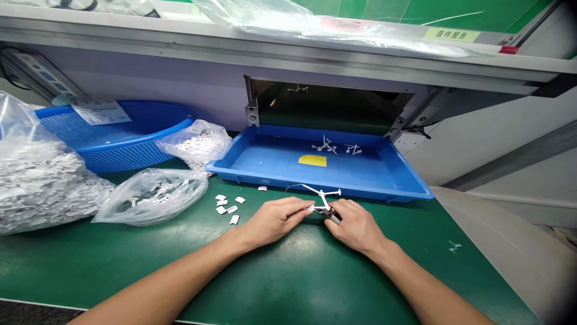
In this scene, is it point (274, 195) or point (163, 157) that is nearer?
point (274, 195)

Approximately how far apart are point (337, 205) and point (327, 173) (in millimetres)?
185

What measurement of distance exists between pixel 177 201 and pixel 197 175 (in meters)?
0.095

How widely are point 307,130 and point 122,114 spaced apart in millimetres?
700

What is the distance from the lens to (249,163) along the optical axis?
1.558ft

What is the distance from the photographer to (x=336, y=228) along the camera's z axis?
272mm

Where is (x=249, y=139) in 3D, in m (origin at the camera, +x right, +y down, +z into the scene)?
(-0.175, -0.117, 0.553)

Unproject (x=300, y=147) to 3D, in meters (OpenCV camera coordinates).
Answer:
(0.026, -0.079, 0.576)

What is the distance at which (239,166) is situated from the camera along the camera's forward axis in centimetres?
46.0

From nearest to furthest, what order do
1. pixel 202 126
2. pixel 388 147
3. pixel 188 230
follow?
pixel 188 230
pixel 202 126
pixel 388 147

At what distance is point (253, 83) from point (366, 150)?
1.853ft

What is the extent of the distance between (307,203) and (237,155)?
335mm

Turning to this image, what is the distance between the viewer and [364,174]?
482 mm

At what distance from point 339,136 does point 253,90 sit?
450mm

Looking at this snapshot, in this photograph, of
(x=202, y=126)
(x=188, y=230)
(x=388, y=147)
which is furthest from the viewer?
(x=388, y=147)

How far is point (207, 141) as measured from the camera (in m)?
0.421

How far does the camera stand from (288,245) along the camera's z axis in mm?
290

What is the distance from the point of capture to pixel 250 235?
0.739ft

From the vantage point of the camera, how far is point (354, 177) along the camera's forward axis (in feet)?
1.510

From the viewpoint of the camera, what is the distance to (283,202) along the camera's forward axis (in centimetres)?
25.5

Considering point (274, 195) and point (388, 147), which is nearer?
point (274, 195)

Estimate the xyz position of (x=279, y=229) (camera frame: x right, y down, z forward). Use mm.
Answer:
(-24, 144, 230)
